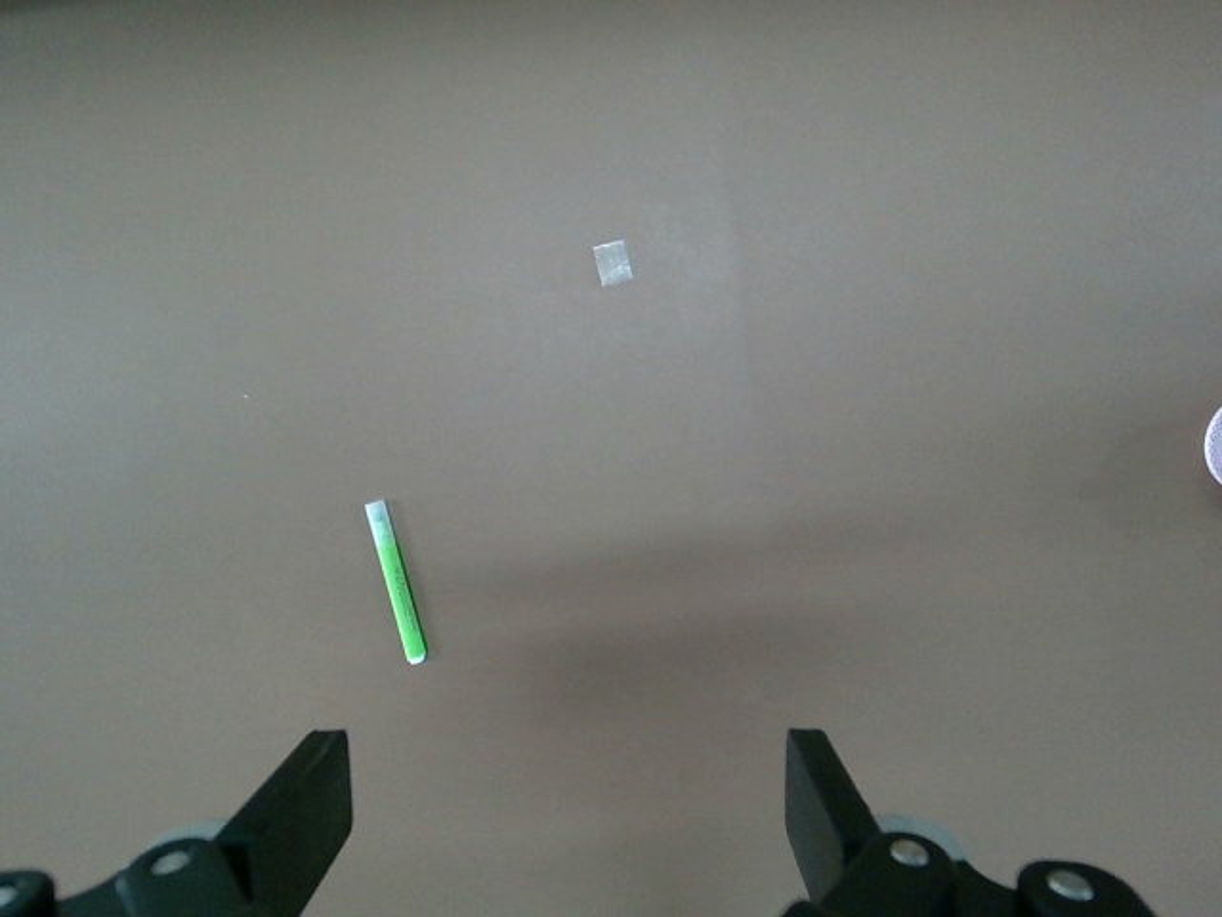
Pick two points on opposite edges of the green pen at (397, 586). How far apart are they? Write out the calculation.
Actual size ≈ 13.1 cm
Opposite edges: (375, 503), (419, 663)
Size in pixels = √((419 − 375)² + (663 − 503)²) = 166 px
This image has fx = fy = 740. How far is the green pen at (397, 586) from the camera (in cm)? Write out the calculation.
Depth = focal length × actual size / size in pixels = 740 × 13.1 / 166 = 58.4 cm
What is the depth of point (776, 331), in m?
0.55
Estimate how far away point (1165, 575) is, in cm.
55.4
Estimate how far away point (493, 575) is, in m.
0.58
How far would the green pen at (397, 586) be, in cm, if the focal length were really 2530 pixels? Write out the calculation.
Depth = focal length × actual size / size in pixels = 2530 × 13.1 / 166 = 199.7 cm
